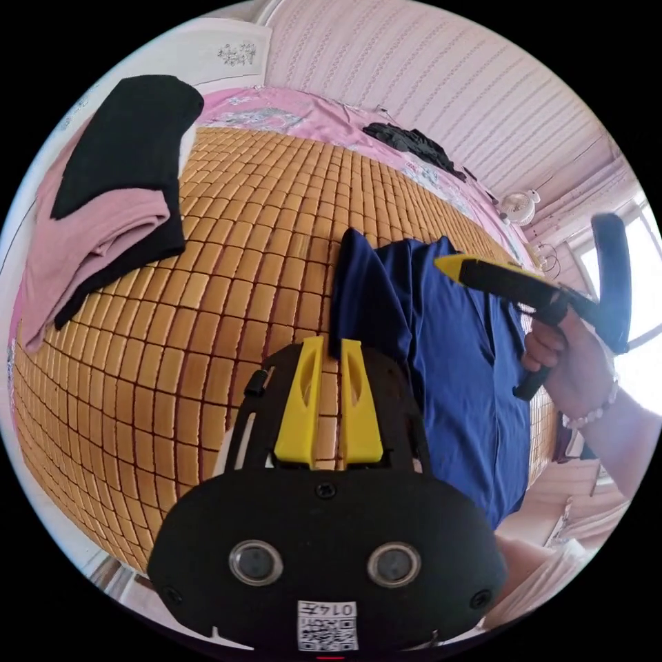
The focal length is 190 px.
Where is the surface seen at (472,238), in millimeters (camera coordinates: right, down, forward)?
(459, -328, 491)

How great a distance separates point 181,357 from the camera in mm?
161

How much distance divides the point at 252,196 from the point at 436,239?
0.389 meters

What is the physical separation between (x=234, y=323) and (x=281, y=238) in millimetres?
133

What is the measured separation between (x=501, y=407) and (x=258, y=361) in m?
0.464

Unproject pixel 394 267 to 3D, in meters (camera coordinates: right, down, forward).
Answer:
(0.094, -0.107, 0.277)

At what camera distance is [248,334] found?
192mm

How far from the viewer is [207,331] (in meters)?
0.178

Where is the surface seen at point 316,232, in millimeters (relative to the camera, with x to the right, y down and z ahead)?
(-24, -155, 259)

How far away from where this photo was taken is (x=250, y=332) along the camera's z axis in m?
0.194

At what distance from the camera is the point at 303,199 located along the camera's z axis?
0.909 feet

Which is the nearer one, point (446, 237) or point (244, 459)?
point (244, 459)

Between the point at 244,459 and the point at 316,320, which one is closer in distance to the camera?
the point at 244,459

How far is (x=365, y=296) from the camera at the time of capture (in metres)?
0.242

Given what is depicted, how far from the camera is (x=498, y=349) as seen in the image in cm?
34.6

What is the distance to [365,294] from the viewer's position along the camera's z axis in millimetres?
243

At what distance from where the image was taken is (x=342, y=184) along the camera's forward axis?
12.73 inches

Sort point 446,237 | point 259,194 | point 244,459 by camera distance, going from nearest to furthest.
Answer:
point 244,459
point 259,194
point 446,237

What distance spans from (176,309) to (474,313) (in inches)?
19.34

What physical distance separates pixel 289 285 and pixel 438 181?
0.852 metres

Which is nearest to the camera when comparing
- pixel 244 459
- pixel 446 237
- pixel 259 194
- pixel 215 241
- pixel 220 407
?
pixel 244 459

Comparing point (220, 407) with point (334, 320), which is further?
point (334, 320)

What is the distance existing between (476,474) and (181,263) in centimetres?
55.7
